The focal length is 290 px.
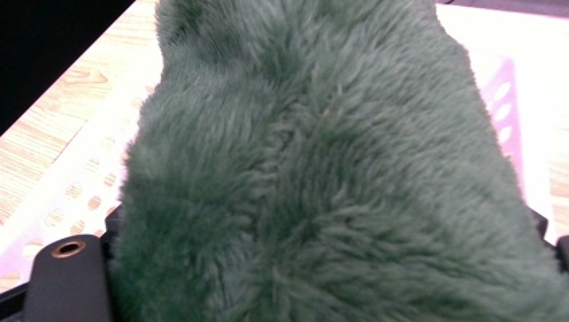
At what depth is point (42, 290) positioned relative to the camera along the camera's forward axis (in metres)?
0.057

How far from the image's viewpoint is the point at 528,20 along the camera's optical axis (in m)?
0.265

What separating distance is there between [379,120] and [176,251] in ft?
0.144

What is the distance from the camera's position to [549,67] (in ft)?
0.774

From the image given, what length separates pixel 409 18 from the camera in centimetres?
5.5

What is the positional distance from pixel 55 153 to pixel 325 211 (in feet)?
0.929

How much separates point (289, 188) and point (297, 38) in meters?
0.028

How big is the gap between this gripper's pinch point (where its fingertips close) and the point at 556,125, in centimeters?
21.4

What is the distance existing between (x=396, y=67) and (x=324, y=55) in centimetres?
1.3

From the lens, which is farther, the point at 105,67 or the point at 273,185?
the point at 105,67

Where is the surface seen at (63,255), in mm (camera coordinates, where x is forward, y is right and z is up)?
(67, -51, -22)

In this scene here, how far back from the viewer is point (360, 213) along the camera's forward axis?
1.91 inches

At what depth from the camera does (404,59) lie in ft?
0.175

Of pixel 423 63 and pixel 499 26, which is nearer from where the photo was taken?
pixel 423 63

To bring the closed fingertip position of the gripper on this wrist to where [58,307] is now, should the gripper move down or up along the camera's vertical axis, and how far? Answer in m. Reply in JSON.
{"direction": "down", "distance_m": 0.019}

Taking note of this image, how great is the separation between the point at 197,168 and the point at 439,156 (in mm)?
43

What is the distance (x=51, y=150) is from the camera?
9.79 inches

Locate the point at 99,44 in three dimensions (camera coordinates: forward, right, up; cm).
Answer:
(31.5, -20.0, 12.7)

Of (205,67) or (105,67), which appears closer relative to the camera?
(205,67)

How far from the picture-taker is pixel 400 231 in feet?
0.154

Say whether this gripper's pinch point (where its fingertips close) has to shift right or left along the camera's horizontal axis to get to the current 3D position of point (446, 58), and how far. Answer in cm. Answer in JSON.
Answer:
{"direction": "right", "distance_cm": 2.2}

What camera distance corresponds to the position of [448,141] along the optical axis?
51mm

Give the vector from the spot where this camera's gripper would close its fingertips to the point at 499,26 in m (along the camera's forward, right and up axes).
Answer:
(0.153, 0.190, 0.133)

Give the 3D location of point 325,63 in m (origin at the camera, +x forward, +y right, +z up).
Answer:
(0.053, 0.008, 0.018)
